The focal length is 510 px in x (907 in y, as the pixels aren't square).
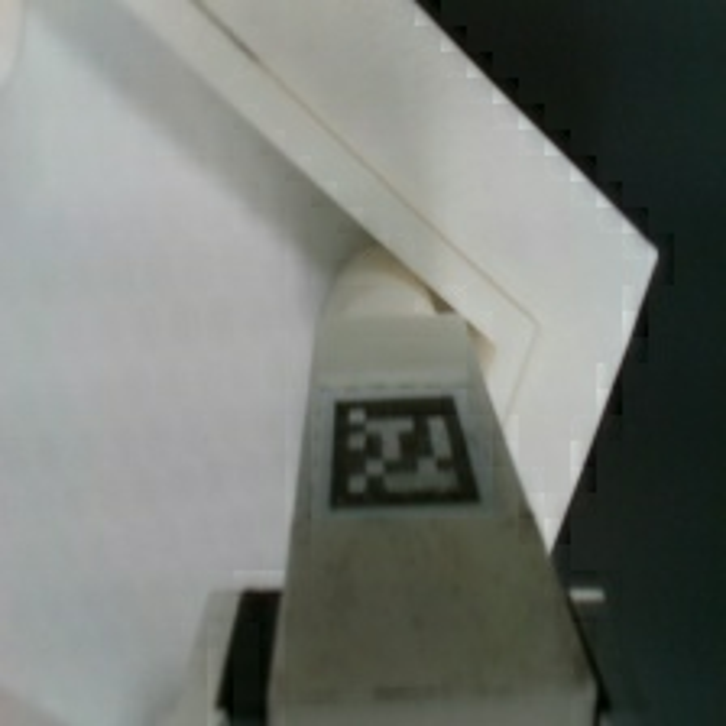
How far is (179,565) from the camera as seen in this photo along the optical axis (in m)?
0.152

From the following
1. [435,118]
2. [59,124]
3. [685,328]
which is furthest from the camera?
[685,328]

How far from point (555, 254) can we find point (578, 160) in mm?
33

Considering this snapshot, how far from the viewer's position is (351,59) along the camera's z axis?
0.104 m

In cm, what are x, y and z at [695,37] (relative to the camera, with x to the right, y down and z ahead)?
(8.6, -4.7, 13.4)

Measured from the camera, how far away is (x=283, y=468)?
148 millimetres

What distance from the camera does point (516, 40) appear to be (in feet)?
0.433

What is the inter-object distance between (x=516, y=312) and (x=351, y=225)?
0.045m

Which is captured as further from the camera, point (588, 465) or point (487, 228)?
point (588, 465)

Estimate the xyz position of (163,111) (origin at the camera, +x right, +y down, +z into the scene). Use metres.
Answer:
(-0.051, -0.035, 0.129)

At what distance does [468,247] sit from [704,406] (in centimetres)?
9.1

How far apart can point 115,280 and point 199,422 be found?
0.030 metres

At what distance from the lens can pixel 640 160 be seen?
0.139 meters

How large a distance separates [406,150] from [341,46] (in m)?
0.018

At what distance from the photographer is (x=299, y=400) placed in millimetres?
144

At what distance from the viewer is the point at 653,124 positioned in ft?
0.452

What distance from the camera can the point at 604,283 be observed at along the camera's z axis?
4.55 inches

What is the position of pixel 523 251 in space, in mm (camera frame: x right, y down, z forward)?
(34, -13, 113)

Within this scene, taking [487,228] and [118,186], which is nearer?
[487,228]

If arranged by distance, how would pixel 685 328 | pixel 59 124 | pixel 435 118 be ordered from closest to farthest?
1. pixel 435 118
2. pixel 59 124
3. pixel 685 328

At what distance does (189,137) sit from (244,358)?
0.116ft

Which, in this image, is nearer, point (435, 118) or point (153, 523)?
point (435, 118)

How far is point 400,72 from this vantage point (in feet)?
0.344
